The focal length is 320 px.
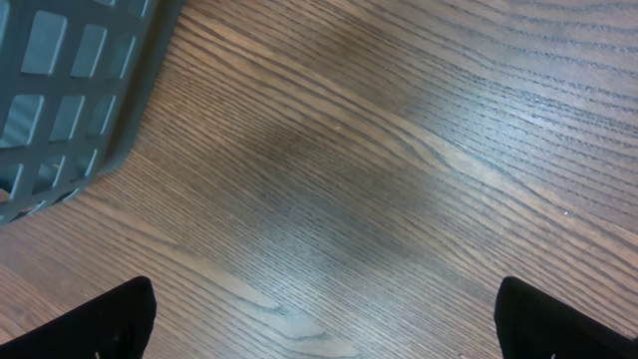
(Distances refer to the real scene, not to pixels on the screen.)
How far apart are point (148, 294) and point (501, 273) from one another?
8.10 inches

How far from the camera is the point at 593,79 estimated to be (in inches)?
7.08

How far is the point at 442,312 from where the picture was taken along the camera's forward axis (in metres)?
0.222

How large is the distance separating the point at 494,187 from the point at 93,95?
0.241 meters

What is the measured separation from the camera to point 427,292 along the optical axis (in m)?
0.221

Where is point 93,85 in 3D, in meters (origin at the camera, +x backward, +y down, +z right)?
(-0.173, -0.051, -0.123)

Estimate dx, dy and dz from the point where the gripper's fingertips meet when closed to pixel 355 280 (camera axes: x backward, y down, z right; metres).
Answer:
(-0.136, 0.038, 0.026)

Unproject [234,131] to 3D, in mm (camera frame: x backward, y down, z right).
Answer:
(-230, -35, -61)

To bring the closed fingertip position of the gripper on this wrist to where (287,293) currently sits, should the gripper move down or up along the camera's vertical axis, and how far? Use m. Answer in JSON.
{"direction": "down", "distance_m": 0.052}

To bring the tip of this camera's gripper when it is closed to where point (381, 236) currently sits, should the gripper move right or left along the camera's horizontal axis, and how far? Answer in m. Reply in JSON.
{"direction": "right", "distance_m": 0.042}

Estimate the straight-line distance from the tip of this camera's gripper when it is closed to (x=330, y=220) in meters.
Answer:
0.132

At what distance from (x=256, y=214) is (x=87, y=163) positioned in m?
0.112

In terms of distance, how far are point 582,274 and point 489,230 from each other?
61 mm

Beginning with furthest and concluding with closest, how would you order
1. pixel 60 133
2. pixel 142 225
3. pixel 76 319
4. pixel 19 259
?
pixel 19 259
pixel 142 225
pixel 60 133
pixel 76 319

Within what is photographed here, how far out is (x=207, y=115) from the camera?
23.2cm

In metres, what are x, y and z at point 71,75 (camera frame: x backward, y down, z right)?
(-0.168, -0.055, -0.131)

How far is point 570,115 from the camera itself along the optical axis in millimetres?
185

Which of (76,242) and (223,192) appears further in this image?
(76,242)

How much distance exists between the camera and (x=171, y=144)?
242mm

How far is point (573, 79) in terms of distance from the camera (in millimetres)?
182

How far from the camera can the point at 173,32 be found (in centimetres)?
22.5

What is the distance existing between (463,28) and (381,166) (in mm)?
94

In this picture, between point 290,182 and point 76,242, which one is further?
point 76,242

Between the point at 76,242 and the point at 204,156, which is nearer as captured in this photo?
the point at 204,156

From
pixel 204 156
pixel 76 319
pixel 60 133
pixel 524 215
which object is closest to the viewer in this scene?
pixel 76 319

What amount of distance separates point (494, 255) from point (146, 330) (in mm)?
200

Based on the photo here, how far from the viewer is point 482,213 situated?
20.5 centimetres
